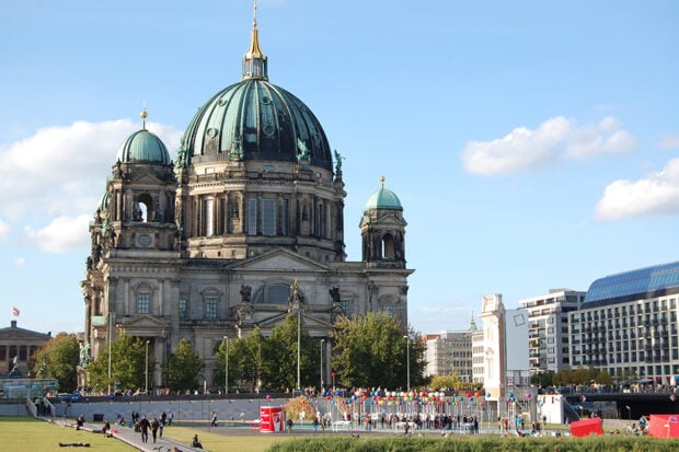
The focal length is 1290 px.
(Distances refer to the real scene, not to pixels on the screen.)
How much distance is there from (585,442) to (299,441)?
1397 cm

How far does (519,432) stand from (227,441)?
1745 centimetres

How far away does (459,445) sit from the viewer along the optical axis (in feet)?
208

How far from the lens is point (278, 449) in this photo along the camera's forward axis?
2478 inches

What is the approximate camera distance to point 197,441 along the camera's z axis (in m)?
70.9

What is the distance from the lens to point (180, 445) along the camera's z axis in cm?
7069

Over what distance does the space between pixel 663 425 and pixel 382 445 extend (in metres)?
19.1

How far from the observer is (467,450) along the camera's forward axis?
2483 inches

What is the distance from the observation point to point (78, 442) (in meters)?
71.2

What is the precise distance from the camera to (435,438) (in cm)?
6506

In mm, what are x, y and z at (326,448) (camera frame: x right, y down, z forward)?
(-611, 10788, 62750)

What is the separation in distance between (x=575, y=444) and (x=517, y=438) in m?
3.33

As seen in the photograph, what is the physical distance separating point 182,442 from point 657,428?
89.9ft

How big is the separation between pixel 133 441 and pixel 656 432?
97.7 feet

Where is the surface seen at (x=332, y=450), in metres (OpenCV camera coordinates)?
(-0.34, 10.85, 62.50)

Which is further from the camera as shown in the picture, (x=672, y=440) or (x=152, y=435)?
(x=152, y=435)

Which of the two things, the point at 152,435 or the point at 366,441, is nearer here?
the point at 366,441

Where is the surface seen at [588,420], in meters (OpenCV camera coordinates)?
(14.64, 11.46, 76.00)

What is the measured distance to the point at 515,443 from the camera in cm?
6366

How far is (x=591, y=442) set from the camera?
63.0 m
